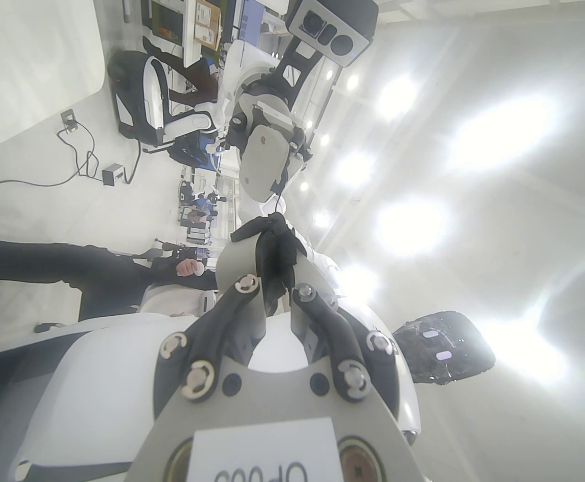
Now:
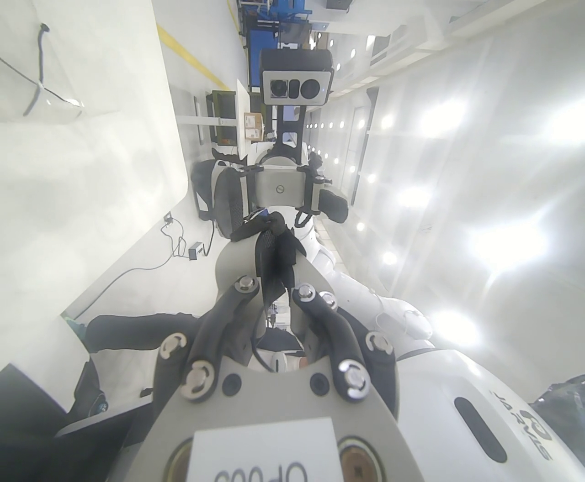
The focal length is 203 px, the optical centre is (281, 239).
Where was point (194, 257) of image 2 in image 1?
[111, 182]
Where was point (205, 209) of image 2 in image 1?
[129, 122]
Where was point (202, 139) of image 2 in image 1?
[128, 14]
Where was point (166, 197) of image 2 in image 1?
[69, 81]
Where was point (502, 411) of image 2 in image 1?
hidden
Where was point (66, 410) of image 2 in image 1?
out of view
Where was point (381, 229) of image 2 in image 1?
[321, 193]
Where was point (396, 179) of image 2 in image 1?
[346, 147]
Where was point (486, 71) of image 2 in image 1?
[444, 62]
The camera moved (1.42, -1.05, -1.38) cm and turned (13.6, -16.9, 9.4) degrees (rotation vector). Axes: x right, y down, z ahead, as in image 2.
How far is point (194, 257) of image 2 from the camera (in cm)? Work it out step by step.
In image 1: (111, 182)
Lens distortion: small
Corrected for the turn = (111, 182) rotated by (-13.6, 16.9, -9.4) degrees = (195, 256)
Disparity in x = 195 − 194 = 1 px, too small to triangulate
Depth ≈ 225.5 cm
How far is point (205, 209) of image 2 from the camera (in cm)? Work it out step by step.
In image 1: (129, 122)
Lens distortion: small
Corrected for the turn = (129, 122) rotated by (-13.6, 16.9, -9.4) degrees = (206, 207)
Disparity in y = 207 − 209 = -2 px, too small to triangulate
Depth ≈ 243.1 cm
